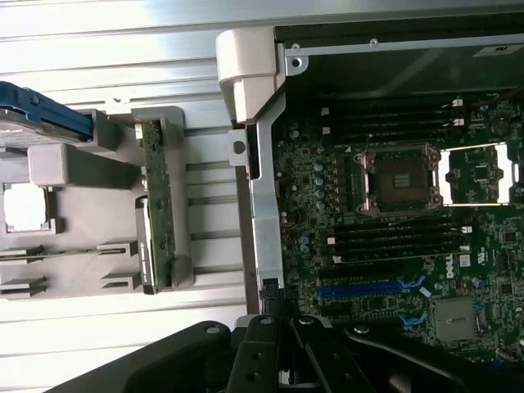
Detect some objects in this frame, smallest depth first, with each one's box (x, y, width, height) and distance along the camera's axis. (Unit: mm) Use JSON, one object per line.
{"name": "silver CPU chip", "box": [2, 183, 57, 52], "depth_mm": 350}
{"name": "open computer chassis", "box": [217, 13, 307, 352], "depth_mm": 354}
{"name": "green computer motherboard", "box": [273, 93, 251, 269], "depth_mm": 356}

